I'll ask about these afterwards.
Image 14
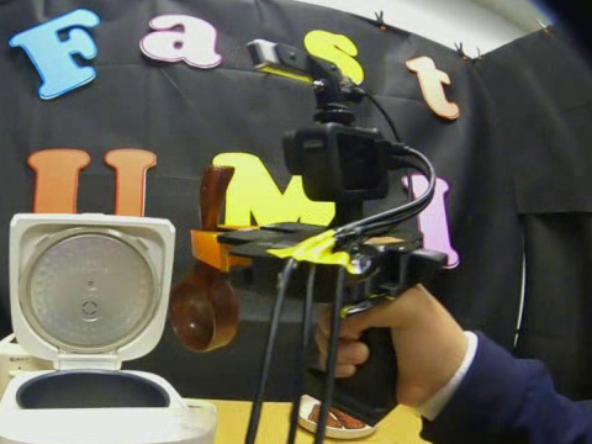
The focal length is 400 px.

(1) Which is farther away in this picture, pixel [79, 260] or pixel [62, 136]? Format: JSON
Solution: {"result": "pixel [62, 136]"}
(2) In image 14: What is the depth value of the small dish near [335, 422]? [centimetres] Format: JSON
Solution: {"result_cm": 72.9}
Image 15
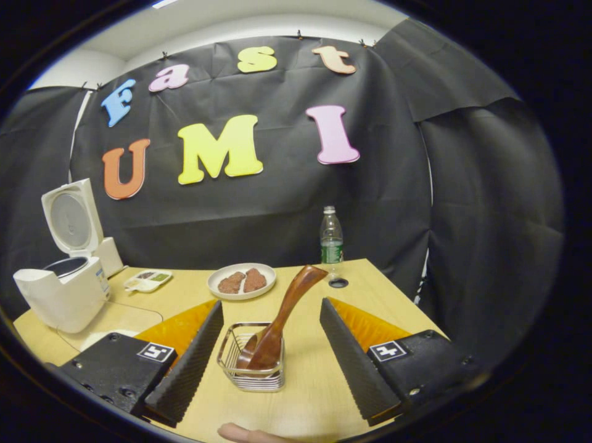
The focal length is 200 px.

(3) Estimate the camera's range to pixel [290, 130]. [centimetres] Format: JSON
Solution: {"result_cm": 73.2}
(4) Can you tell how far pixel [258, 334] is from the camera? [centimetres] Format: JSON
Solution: {"result_cm": 21.9}
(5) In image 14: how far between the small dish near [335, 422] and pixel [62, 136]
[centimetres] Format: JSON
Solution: {"result_cm": 101.3}
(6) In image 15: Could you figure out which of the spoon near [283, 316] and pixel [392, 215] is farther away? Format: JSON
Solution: {"result": "pixel [392, 215]"}
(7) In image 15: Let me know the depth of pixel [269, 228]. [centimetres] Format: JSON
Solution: {"result_cm": 76.0}
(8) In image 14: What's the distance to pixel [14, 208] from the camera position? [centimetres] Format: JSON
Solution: {"result_cm": 78.7}
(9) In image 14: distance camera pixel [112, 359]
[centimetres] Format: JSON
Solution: {"result_cm": 49.0}
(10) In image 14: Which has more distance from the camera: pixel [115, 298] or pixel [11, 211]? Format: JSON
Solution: {"result": "pixel [11, 211]"}
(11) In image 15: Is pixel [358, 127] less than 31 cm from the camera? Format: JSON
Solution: {"result": false}
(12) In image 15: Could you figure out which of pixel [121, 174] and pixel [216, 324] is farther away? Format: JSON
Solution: {"result": "pixel [121, 174]"}
